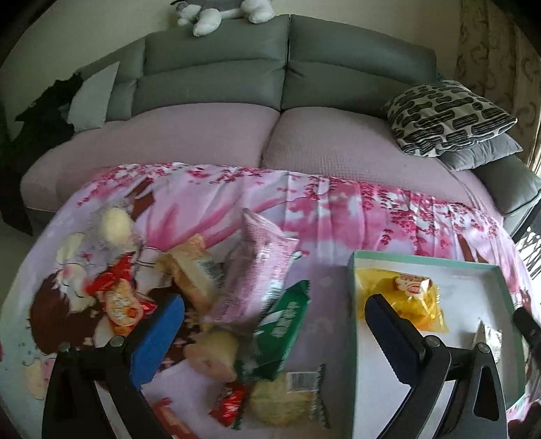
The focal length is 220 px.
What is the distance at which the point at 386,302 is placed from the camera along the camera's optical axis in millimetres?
88

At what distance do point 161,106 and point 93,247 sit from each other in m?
0.874

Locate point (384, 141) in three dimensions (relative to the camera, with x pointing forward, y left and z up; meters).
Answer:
(0.503, -0.309, 0.221)

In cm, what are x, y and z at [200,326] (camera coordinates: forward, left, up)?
(16.8, 6.3, -9.5)

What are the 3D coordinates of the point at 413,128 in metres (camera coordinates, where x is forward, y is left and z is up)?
(0.451, -0.383, 0.254)

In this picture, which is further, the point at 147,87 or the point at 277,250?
the point at 147,87

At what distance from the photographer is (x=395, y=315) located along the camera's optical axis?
3.06 inches

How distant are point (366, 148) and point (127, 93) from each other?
3.861ft

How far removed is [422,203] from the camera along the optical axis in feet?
1.093

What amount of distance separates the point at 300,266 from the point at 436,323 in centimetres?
16.6

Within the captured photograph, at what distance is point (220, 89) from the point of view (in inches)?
31.09

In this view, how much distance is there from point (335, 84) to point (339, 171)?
0.598m

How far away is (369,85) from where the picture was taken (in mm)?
720

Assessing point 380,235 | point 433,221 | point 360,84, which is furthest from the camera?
point 360,84

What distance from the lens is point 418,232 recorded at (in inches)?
10.94

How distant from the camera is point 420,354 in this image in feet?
0.169

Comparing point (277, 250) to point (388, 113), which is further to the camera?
point (388, 113)

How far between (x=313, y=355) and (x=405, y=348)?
0.419 ft

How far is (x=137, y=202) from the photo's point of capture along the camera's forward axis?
0.296m

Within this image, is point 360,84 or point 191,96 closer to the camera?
point 360,84

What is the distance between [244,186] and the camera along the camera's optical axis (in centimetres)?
33.4

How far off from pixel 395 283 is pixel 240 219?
204 millimetres

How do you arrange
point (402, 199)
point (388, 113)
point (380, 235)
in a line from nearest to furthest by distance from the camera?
point (380, 235), point (402, 199), point (388, 113)
